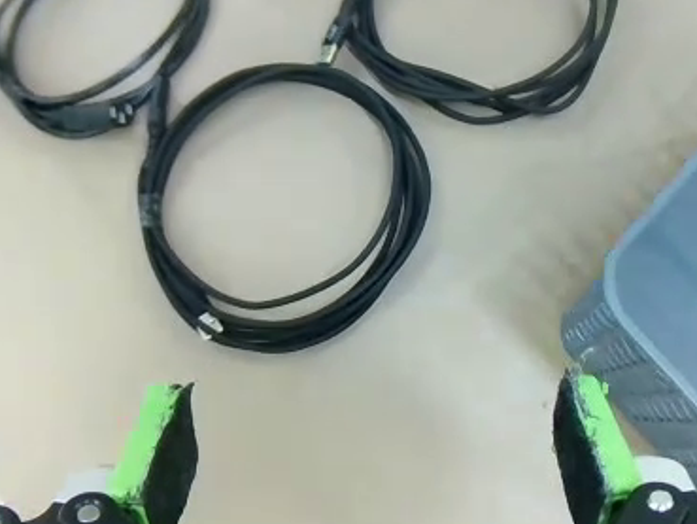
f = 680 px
[request] Point (291, 6) is it farther from camera than point (38, 492)?
[reply] yes
[request] What is the distance between point (344, 197) and point (235, 144), measured point to point? Answer in centimeters. Answer in a sentence.
[reply] The distance is about 7.4 cm.
[request] How far is point (344, 197) from me, looking through this camera? Answer in centimeters. Tell me briefly.
[reply] Looks like 38.6 cm.
[request] How far back from the lens is point (516, 146)? Answer in centimeters. Tell me briefly.
[reply] 38.5 cm from the camera.
[request] How far into the scene is point (322, 294), counting from the camera? Answer in centimeters. Tell me briefly.
[reply] 37.4 cm.
[request] Along the viewing direction, how far away is point (235, 144)? Answer in centimeters. Tell me briefly.
[reply] Estimated at 39.7 cm.
